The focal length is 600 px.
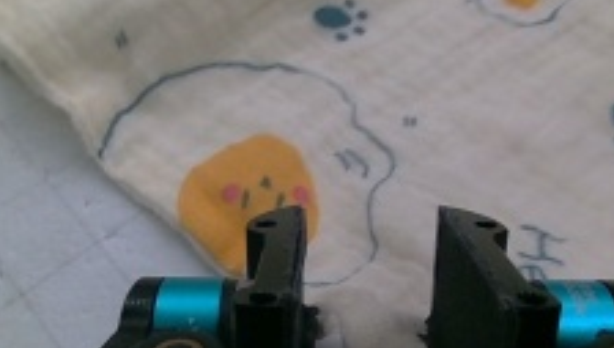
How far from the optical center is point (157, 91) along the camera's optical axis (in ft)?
0.524

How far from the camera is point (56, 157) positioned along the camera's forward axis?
5.96 inches

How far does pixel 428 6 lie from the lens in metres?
0.183

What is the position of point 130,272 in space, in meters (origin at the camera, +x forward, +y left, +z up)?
(0.133, 0.040, -0.022)

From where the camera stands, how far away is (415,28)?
0.177 m

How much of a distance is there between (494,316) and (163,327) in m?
0.044

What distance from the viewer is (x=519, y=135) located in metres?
0.152

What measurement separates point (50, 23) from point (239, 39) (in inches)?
1.96

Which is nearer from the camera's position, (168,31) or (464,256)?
(464,256)

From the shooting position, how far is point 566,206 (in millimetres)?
136

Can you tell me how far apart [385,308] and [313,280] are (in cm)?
1.6

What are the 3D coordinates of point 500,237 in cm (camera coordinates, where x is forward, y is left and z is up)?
(9.2, -3.0, -1.0)

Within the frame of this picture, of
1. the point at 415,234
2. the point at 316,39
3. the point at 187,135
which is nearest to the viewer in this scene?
the point at 415,234

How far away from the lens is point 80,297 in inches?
5.11

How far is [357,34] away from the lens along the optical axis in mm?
175

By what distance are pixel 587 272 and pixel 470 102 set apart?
0.058m

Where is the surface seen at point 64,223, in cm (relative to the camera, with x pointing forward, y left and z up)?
(14.0, 5.7, -1.2)

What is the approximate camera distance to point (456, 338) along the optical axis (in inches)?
3.47

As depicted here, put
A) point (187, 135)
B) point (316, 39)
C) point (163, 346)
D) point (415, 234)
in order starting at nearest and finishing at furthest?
point (163, 346) < point (415, 234) < point (187, 135) < point (316, 39)

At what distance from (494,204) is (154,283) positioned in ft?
0.273

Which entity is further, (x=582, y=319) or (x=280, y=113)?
(x=280, y=113)

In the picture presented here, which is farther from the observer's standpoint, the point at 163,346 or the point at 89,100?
the point at 89,100

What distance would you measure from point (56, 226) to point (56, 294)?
18 millimetres
